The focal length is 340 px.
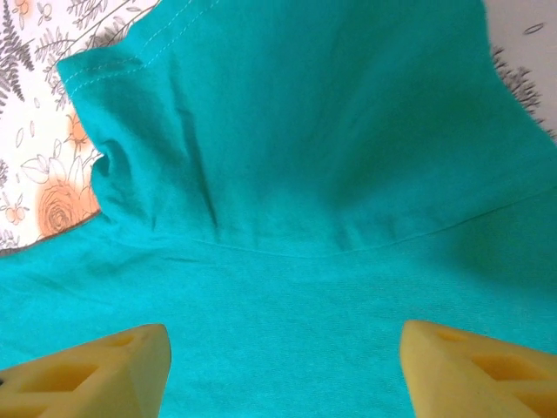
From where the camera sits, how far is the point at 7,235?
0.215m

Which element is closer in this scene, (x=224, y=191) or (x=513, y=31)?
(x=513, y=31)

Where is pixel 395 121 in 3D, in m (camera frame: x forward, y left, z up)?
(0.114, -0.039, 0.029)

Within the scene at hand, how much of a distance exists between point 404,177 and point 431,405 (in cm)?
6.8

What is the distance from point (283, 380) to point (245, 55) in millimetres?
134

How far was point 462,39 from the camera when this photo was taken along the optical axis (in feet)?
0.341

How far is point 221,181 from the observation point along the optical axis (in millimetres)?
143

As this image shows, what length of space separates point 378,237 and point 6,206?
0.746 ft

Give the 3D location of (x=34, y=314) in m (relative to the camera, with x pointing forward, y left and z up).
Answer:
(0.208, 0.153, -0.066)

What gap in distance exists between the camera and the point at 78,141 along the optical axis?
0.180 m

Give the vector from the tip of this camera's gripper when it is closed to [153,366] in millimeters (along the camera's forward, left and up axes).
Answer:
(-10, 33, -3)

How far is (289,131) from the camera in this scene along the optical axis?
5.11 inches

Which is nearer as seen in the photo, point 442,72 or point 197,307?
point 442,72

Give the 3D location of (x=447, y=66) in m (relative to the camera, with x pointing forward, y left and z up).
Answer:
(0.106, -0.053, 0.045)

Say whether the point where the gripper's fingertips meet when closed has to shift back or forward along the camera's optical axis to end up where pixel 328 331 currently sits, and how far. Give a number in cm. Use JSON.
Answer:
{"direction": "forward", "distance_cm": 3.9}

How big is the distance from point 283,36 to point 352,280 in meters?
0.095

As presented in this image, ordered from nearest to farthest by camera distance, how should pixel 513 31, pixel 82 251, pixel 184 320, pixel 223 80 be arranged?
pixel 513 31, pixel 223 80, pixel 184 320, pixel 82 251

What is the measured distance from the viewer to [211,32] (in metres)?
0.139

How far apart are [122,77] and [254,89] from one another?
0.215 feet

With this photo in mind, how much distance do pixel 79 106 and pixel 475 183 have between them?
16.4cm

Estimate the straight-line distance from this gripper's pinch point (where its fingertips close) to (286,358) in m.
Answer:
0.054

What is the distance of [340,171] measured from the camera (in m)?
0.123

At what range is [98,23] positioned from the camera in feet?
0.543

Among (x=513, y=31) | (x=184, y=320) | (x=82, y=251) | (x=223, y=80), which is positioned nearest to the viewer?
(x=513, y=31)

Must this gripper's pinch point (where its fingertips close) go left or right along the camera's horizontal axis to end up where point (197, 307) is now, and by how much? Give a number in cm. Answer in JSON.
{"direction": "left", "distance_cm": 4.0}

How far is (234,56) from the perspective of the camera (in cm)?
13.6
